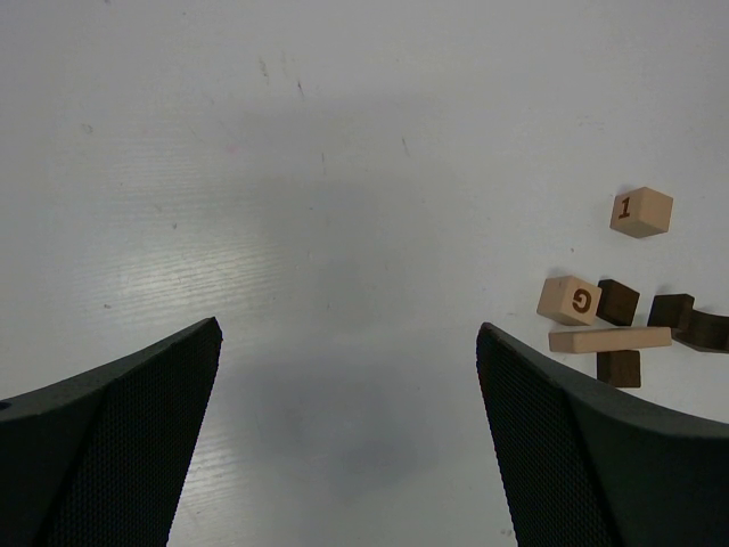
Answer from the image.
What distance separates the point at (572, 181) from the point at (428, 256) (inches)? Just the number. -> 6
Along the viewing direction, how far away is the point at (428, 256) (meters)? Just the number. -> 0.33
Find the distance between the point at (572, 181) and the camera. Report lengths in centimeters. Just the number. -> 37
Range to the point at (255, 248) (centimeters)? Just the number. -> 30
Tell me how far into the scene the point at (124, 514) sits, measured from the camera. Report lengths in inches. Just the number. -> 4
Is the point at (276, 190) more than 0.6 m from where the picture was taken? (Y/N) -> N
